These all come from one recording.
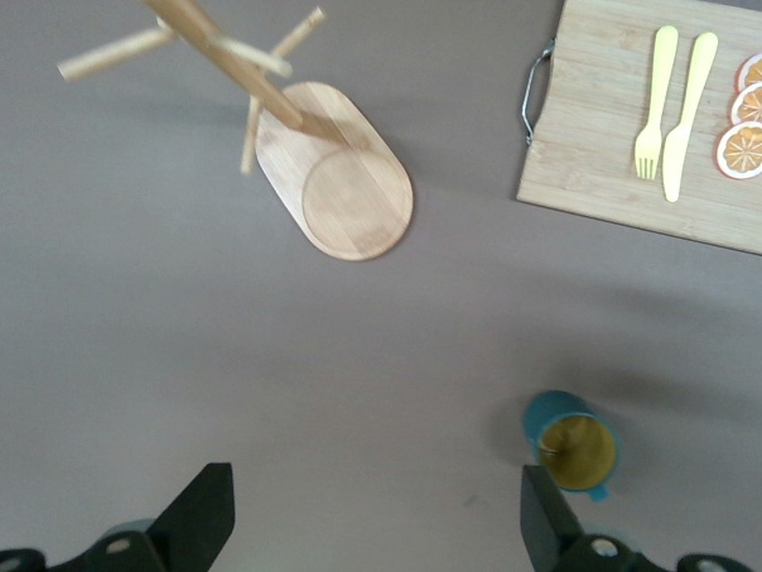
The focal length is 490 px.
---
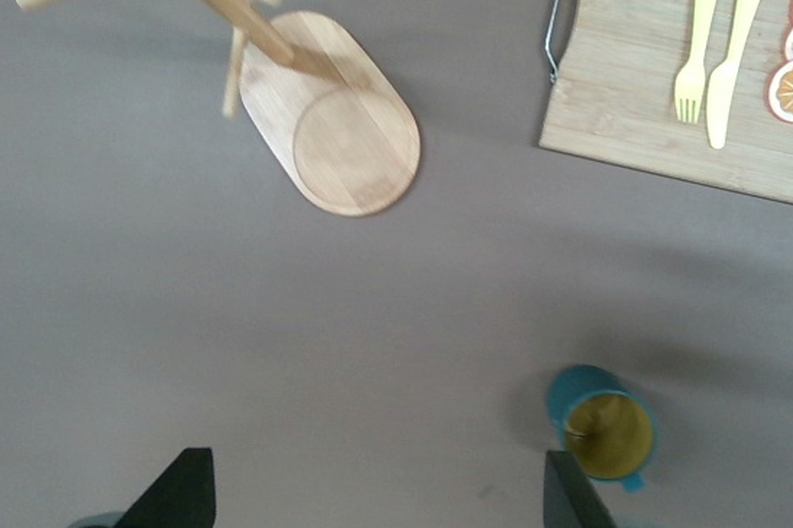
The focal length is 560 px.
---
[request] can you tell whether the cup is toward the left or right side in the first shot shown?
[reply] right
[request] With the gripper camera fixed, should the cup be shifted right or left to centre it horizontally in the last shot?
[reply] left
